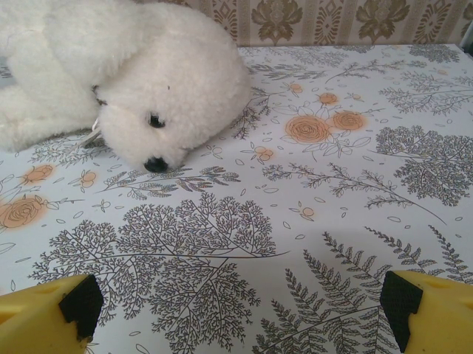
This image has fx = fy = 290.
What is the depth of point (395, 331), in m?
0.09
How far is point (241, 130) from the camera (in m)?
0.27
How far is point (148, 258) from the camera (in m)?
0.18
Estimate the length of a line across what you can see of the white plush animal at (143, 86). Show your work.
True span ≈ 19.2 cm
Edges: (11, 86), (250, 86)
Span in pixels = 250 - 11 = 239 px
